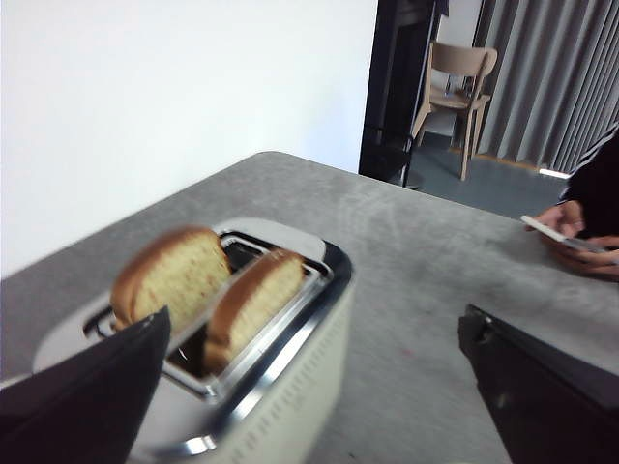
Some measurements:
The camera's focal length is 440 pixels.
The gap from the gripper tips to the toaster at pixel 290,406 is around 9.2 in.
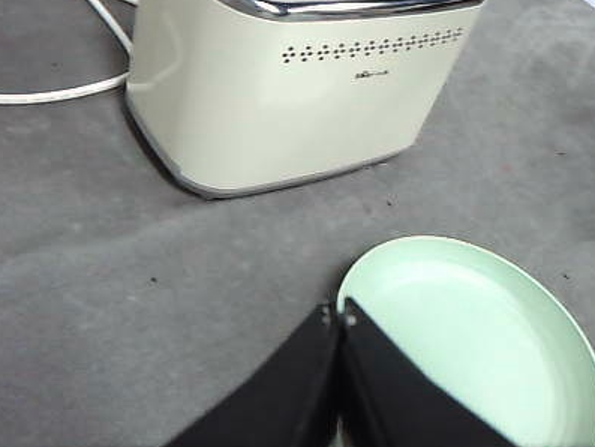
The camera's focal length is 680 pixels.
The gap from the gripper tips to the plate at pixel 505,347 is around 15.8 in.
